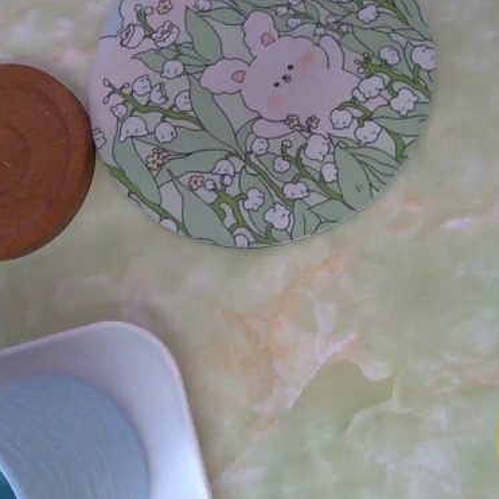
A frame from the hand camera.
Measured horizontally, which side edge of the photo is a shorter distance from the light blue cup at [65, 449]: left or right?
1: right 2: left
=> 2
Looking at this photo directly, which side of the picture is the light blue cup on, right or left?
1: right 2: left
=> 2
